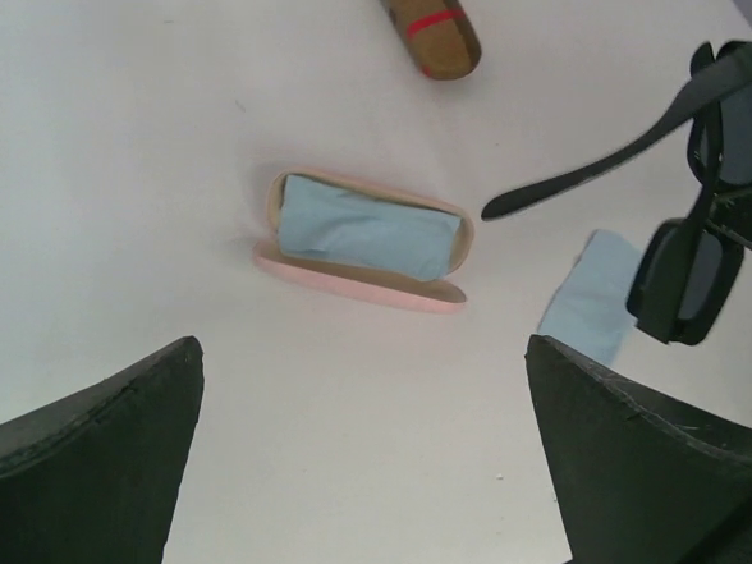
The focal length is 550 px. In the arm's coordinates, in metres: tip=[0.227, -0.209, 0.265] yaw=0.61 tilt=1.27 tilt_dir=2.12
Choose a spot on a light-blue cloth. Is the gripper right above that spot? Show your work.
Light-blue cloth: at (339, 227)
Going straight down, the gripper lands at: (297, 447)
Offset right in the image: about 0.024 m
Offset up in the image: about 0.162 m
Image right, in the arm's axes = (cos(yaw), sin(yaw)) = (cos(0.61), sin(0.61)) = (0.820, 0.573)
Image up, in the arm's axes = (-sin(yaw), cos(yaw)) = (-0.573, 0.820)
Move = offset right * image right + offset up * image up = 0.024 * (0.820, 0.573) + 0.162 * (-0.573, 0.820) = (-0.073, 0.147) m
New position = tip + move = (0.227, -0.209) + (-0.073, 0.147) = (0.154, -0.062) m
Length of the move = sqrt((-0.073)^2 + 0.147^2) = 0.164 m
Lined up (within 0.02 m)? 0.164 >= 0.02, so no
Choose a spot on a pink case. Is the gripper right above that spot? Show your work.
Pink case: at (377, 287)
Going straight down, the gripper lands at: (297, 447)
Offset right in the image: about 0.051 m
Offset up in the image: about 0.110 m
Image right, in the arm's axes = (cos(yaw), sin(yaw)) = (cos(0.61), sin(0.61)) = (0.820, 0.573)
Image up, in the arm's axes = (-sin(yaw), cos(yaw)) = (-0.573, 0.820)
Move = offset right * image right + offset up * image up = 0.051 * (0.820, 0.573) + 0.110 * (-0.573, 0.820) = (-0.021, 0.119) m
New position = tip + move = (0.227, -0.209) + (-0.021, 0.119) = (0.206, -0.090) m
Length of the move = sqrt((-0.021)^2 + 0.119^2) = 0.121 m
Lined up (within 0.02 m)? 0.121 >= 0.02, so no
